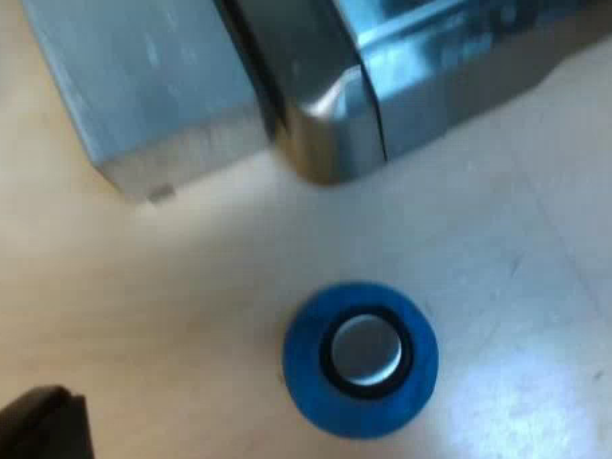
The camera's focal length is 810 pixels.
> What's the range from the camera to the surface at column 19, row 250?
280 mm
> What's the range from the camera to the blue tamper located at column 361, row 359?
200 mm
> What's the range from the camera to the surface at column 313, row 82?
232 mm
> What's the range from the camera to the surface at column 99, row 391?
270 mm
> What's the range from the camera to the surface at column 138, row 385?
270 mm
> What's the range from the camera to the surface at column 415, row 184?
281 mm
